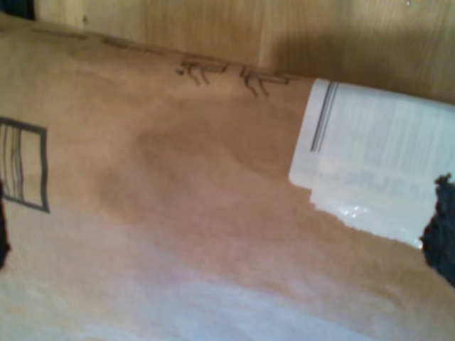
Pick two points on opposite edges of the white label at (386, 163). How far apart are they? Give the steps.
Real size ≈ 4.5 cm
Opposite edges: (298, 139), (437, 177)
Size in the image = √((437 − 298)² + (177 − 139)²) = 144 px
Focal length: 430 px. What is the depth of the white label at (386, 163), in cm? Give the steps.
Depth = focal length × real size ÷ size in the image = 430 × 4.5 ÷ 144 = 13.4 cm
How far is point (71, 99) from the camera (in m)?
0.166
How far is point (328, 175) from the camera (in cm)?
14.6
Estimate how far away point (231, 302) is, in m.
0.175
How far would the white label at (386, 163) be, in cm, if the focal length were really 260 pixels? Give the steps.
Depth = focal length × real size ÷ size in the image = 260 × 4.5 ÷ 144 = 8.1 cm
